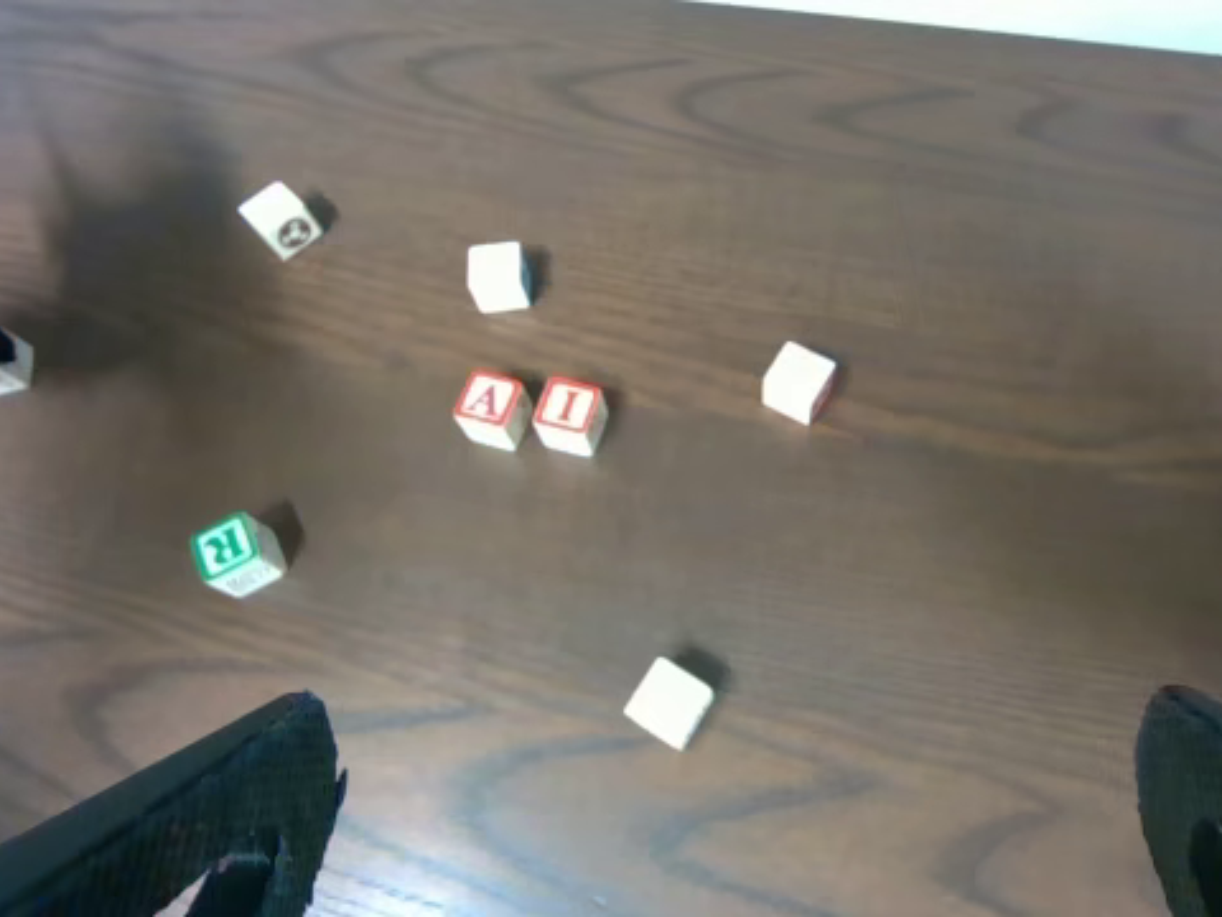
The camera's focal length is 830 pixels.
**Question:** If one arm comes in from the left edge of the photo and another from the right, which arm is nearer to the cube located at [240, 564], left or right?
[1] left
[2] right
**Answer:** [1]

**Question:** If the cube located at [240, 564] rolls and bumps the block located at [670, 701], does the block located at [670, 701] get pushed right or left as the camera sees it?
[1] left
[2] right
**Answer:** [2]

